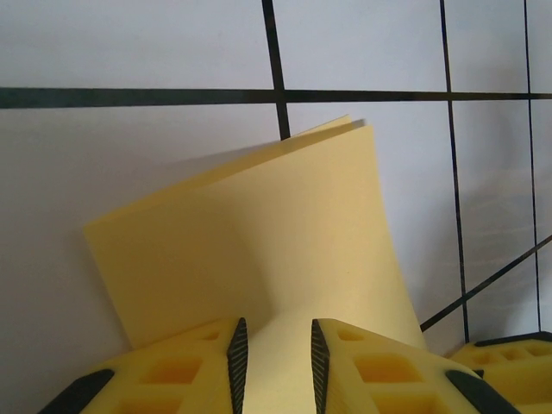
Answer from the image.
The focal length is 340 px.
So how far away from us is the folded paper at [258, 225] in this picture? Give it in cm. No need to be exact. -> Around 10 cm.
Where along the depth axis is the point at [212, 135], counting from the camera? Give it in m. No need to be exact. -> Estimated at 0.09 m.
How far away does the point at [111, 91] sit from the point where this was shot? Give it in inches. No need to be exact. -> 3 in from the camera.
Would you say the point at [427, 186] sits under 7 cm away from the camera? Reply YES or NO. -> NO
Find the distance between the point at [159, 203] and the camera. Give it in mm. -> It's roughly 82 mm from the lens.
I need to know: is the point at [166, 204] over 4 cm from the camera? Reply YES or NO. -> YES
